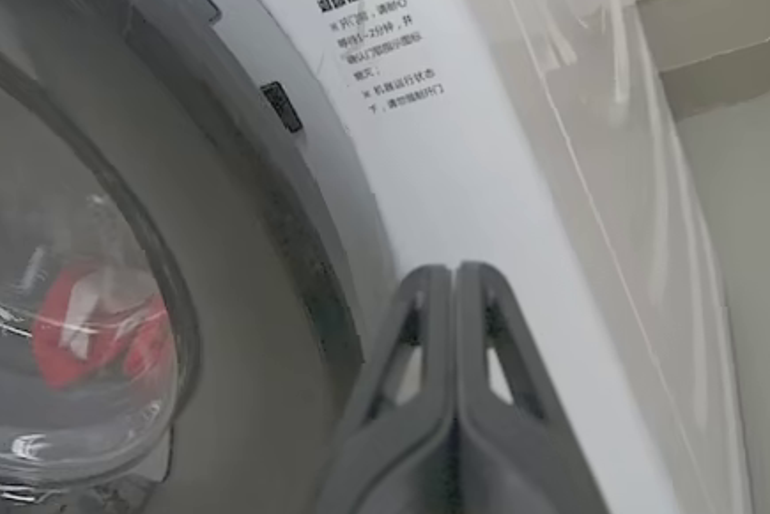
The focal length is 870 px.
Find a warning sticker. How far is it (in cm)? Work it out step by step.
Pixel: (377, 32)
Edges: (341, 60), (424, 30)
Size in the image = √((424 − 341)² + (60 − 30)²) = 88 px
Real size ≈ 3.2 cm
Depth = focal length × real size ÷ size in the image = 870 × 3.2 ÷ 88 = 31.6 cm
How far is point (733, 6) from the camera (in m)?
1.240
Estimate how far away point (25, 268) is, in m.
0.558
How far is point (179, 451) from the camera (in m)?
0.414
